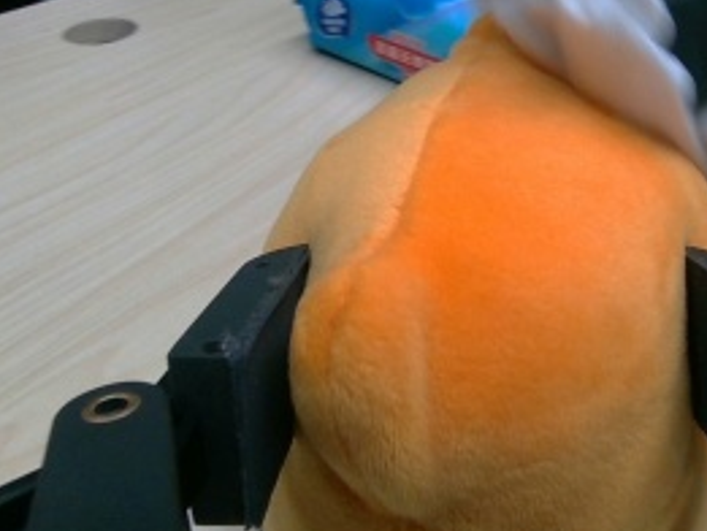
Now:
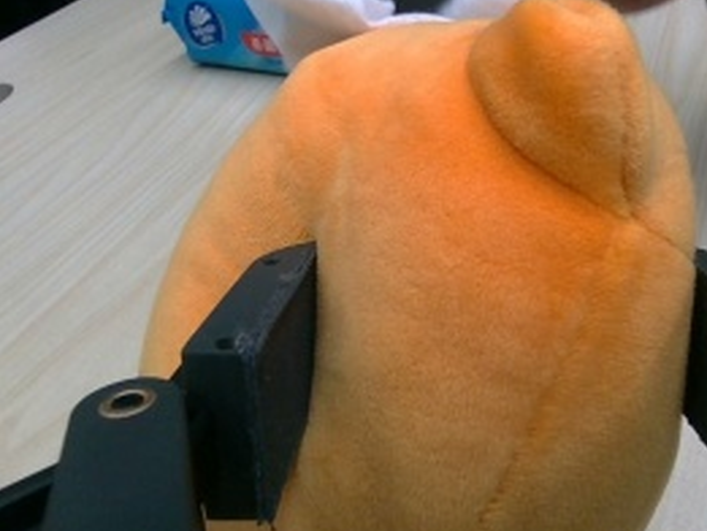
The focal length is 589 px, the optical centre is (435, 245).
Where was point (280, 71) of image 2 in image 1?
[394, 78]
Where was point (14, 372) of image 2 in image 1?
[115, 305]
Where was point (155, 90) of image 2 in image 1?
[272, 64]
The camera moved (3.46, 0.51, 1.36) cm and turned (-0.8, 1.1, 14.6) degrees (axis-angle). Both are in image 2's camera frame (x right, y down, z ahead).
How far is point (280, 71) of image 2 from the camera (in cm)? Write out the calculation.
Match in image 1: (394, 78)
Lens distortion: small
Corrected for the turn = (394, 78) rotated by (0.8, -1.1, -14.6) degrees = (340, 86)
Disparity in x = 340 − 280 = 60 px
Pixels from centre = 340 − 435 = -95 px
Depth = (focal length × move right − pixels from centre × move ahead) ÷ disparity = (589 × 3.46 − (-95) × 1.36) ÷ 60 = (2037.94 − (-129.2)) ÷ 60 = 2167.14 ÷ 60 = 36.1 cm
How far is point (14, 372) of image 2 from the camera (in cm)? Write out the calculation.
Match in image 1: (115, 305)
Lens distortion: small
Corrected for the turn = (115, 305) rotated by (0.8, -1.1, -14.6) degrees = (126, 378)
Disparity in x = 126 − 14 = 112 px
Pixels from centre = 126 − 435 = -309 px
Depth = (focal length × move right − pixels from centre × move ahead) ÷ disparity = (589 × 3.46 − (-309) × 1.36) ÷ 112 = (2037.94 − (-420.24)) ÷ 112 = 2458.18 ÷ 112 = 21.9 cm
